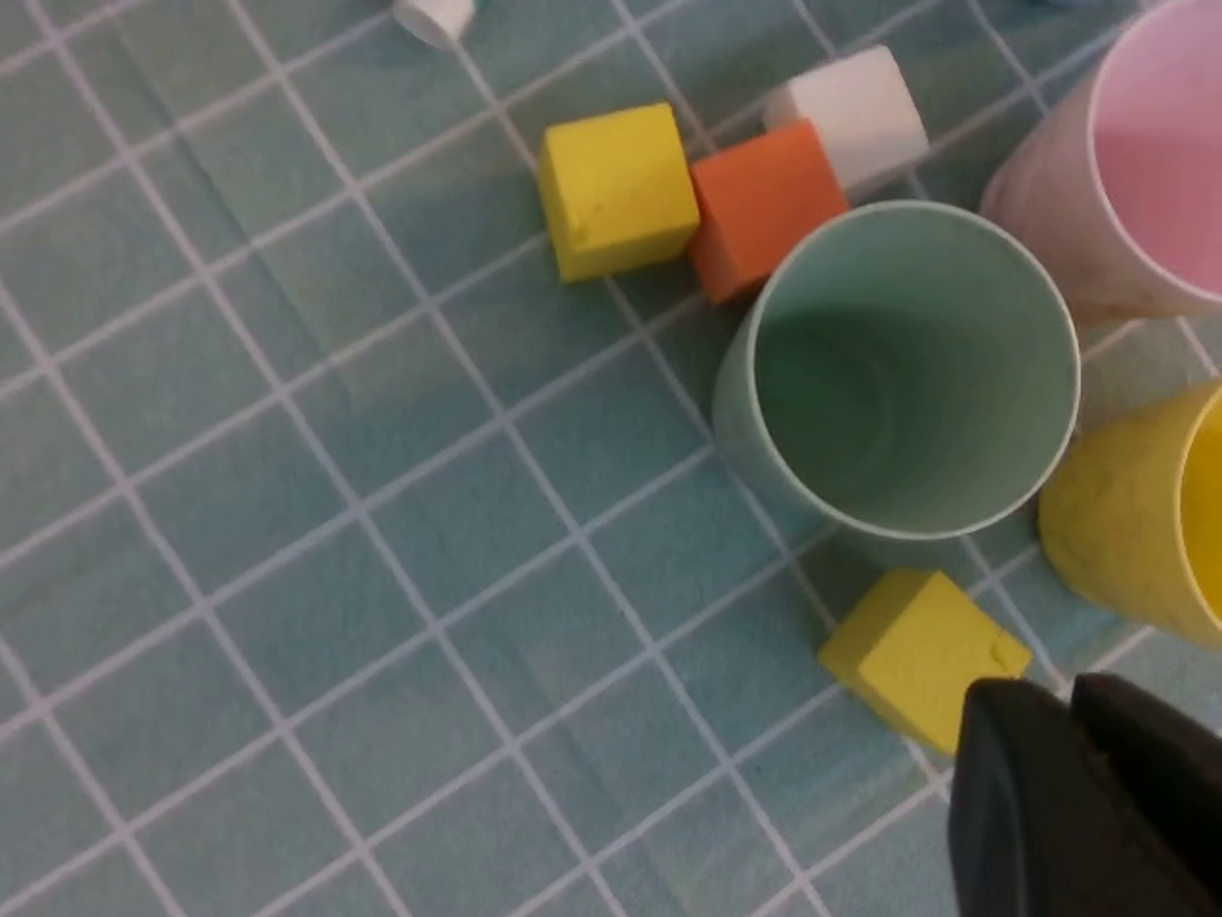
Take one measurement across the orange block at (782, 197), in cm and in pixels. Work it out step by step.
Actual size ≈ 4.0 cm
Edge pixels: (694, 238), (833, 175)
Size in the image = √((833 − 694)² + (238 − 175)²) = 153 px
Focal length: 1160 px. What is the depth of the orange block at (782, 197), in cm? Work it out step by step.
Distance from the camera = focal length × actual size / size in the image = 1160 × 4.0 / 153 = 30.3 cm
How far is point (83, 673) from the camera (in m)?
0.308
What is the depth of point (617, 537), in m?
0.329
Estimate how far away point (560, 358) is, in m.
0.332
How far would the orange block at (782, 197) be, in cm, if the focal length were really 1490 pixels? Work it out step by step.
Distance from the camera = focal length × actual size / size in the image = 1490 × 4.0 / 153 = 39.0 cm
